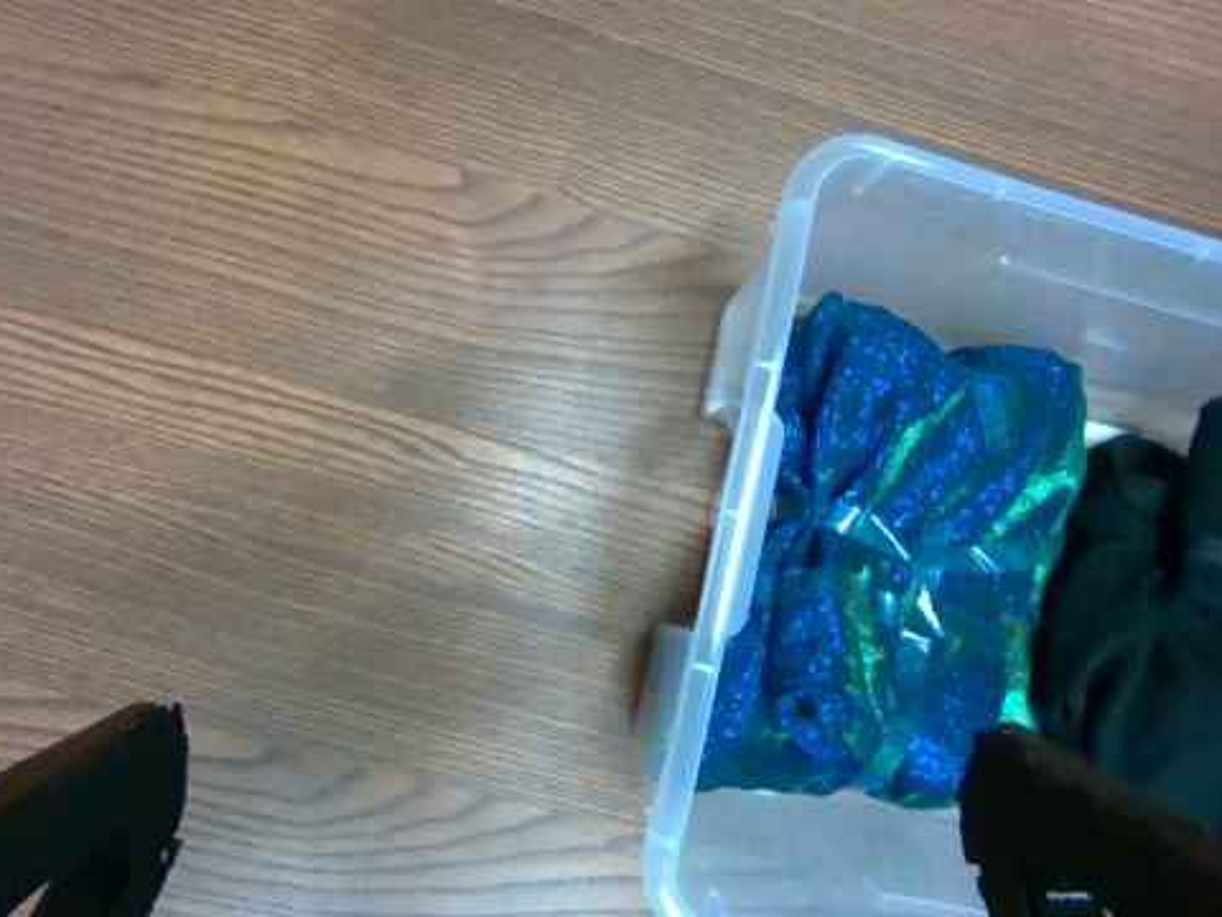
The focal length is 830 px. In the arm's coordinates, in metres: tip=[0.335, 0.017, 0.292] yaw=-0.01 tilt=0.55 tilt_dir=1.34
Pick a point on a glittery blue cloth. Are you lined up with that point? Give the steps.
Glittery blue cloth: pixel (874, 666)
Going straight down, the gripper lands at: (493, 577)
Gap right in the picture ≈ 0.147 m
Gap up in the picture ≈ -0.029 m
Picture right, in the arm's axes = (cos(yaw), sin(yaw)) = (cos(-0.01), sin(-0.01)) = (1.000, -0.010)
Picture up, in the arm's axes = (-sin(yaw), cos(yaw)) = (0.010, 1.000)
Move = gap right × picture right + gap up × picture up = 0.147 × (1.000, -0.010) + (-0.029) × (0.010, 1.000) = (0.147, -0.030) m
Goal = tip + move = (0.335, 0.017) + (0.147, -0.030) = (0.482, -0.013) m
Length of the move = √(0.147² + (-0.030)²) = 0.150 m
Lined up (within 0.02 m)? 0.150 ≥ 0.02, so no
